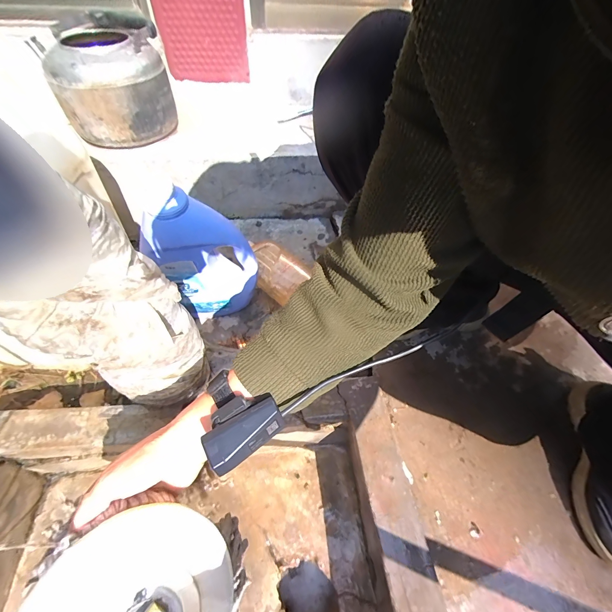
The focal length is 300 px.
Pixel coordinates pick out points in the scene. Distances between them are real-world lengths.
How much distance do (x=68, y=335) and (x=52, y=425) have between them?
315 mm

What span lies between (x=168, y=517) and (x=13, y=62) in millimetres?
953

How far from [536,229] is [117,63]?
716mm

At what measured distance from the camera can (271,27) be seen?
70.5 centimetres

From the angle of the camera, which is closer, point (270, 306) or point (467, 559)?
point (467, 559)

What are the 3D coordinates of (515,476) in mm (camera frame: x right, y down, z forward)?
(314, 255, 444)

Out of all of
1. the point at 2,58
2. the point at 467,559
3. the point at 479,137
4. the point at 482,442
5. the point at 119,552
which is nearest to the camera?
the point at 479,137

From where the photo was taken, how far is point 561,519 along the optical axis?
0.415 meters

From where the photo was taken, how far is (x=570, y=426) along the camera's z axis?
48.5cm

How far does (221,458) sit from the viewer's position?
0.785ft

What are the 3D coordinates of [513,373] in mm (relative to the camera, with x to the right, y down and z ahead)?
(381, 123, 545)

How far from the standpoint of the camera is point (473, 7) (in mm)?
145

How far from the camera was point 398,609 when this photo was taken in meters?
0.340

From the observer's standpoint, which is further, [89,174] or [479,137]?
[89,174]

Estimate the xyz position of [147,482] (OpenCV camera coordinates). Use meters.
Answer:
(-0.143, 0.160, 0.269)

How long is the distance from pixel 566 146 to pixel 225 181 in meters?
0.676

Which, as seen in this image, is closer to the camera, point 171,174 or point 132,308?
point 132,308

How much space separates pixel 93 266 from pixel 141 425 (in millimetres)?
321

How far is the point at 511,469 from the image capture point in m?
0.450

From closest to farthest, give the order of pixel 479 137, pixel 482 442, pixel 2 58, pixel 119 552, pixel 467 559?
pixel 479 137 < pixel 119 552 < pixel 467 559 < pixel 482 442 < pixel 2 58

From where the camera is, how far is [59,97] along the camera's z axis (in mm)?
567

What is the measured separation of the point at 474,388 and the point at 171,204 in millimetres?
567

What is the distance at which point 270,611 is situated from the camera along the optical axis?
447 millimetres
